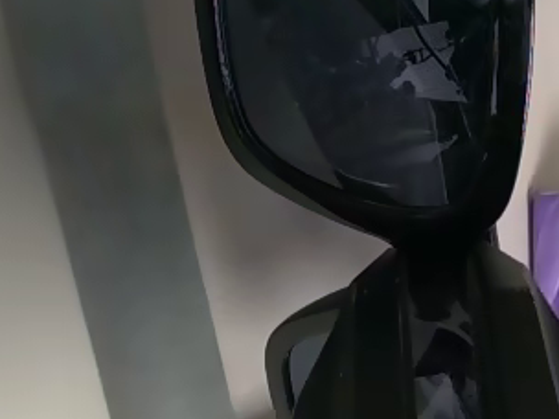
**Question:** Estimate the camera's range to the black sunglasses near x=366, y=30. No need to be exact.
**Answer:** That's 11 cm.

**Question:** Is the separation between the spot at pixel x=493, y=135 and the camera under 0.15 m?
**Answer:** yes

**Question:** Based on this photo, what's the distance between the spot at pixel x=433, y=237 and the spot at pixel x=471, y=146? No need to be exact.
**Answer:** It's about 2 cm.

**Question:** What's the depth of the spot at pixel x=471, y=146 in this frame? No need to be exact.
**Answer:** Somewhere near 11 cm.

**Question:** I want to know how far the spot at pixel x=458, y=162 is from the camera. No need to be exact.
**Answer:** About 11 cm from the camera.

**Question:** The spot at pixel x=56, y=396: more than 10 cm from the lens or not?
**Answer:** yes

